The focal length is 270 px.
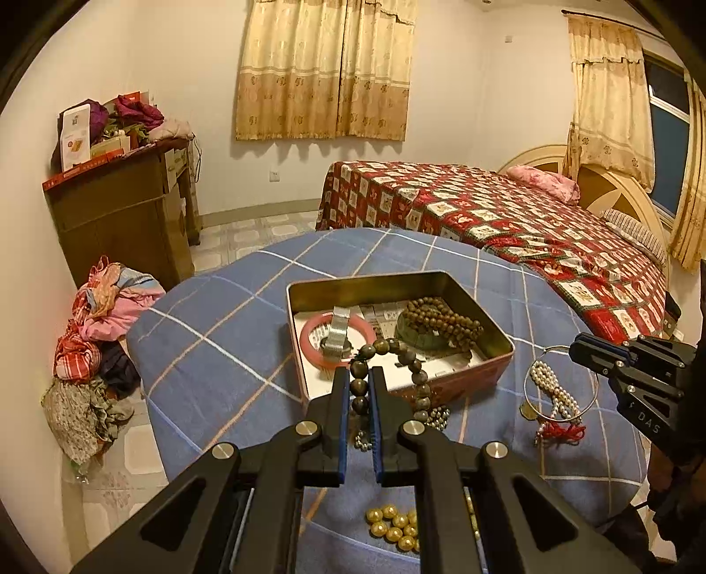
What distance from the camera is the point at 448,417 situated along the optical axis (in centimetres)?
21.8

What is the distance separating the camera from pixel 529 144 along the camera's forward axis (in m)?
1.845

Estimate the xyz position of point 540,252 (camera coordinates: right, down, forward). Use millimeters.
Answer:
(434, -122, 523)

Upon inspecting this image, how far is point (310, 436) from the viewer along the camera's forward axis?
7.3 centimetres

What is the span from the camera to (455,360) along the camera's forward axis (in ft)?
0.882

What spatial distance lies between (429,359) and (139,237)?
115.5cm

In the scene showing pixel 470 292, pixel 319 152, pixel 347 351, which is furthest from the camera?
pixel 319 152

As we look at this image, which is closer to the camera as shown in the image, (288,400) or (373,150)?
(288,400)

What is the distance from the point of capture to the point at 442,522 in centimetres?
4.1

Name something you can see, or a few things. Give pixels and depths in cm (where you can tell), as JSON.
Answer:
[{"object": "dark stone bead bracelet", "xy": [399, 351]}, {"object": "pink bangle", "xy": [313, 329]}, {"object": "bed", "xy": [508, 221], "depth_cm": 67.5}, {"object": "open pink tin", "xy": [494, 349], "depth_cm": 25.6}, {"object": "white pearl bracelet", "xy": [552, 389]}, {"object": "silver bangle", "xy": [591, 398]}]

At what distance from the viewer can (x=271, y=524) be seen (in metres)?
0.041

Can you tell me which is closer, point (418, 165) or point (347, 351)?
point (347, 351)

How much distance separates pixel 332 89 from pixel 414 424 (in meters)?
2.359

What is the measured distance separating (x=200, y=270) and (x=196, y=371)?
4.869 ft

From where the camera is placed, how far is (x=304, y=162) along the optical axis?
6.747 ft

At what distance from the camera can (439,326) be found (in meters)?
0.266

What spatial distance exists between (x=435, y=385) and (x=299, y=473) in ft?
0.522

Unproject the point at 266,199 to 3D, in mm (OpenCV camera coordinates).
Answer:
(-769, -899, 2119)
